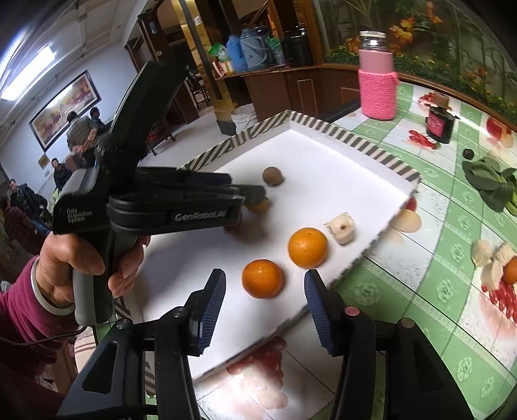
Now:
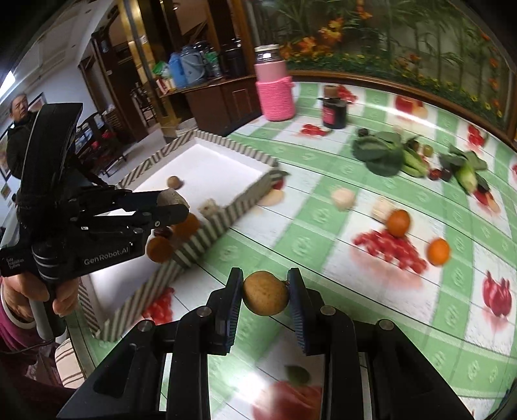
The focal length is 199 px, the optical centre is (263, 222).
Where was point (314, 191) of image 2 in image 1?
[446, 220]
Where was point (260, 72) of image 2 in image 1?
[366, 60]
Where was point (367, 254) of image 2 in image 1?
[490, 302]
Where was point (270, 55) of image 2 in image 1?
[376, 43]
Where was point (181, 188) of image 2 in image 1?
[283, 184]
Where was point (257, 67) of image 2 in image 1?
[362, 53]
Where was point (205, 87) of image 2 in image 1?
[268, 72]
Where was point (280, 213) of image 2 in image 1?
[421, 244]
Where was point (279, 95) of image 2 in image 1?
[386, 91]
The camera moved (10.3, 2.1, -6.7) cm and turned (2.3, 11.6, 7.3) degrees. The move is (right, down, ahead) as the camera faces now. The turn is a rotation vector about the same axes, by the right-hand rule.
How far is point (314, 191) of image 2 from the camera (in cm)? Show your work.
In image 1: (446, 220)
Lens distortion: too large to triangulate
Depth by eye ≈ 25.9 cm
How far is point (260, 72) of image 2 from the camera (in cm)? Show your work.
In image 1: (366, 60)
Lens distortion: too large to triangulate
Depth by eye ≈ 33.8 cm
